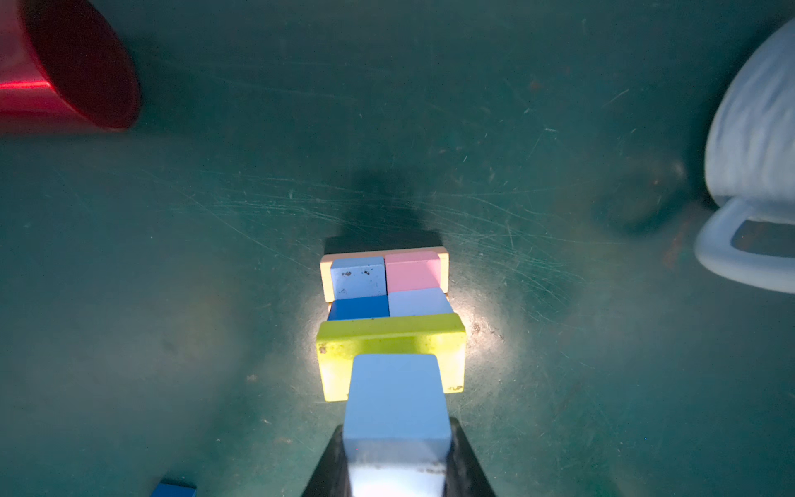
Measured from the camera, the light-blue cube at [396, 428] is 7.9 cm away.
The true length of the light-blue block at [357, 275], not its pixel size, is 2.9 cm.
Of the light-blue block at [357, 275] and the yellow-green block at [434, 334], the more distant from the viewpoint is the light-blue block.
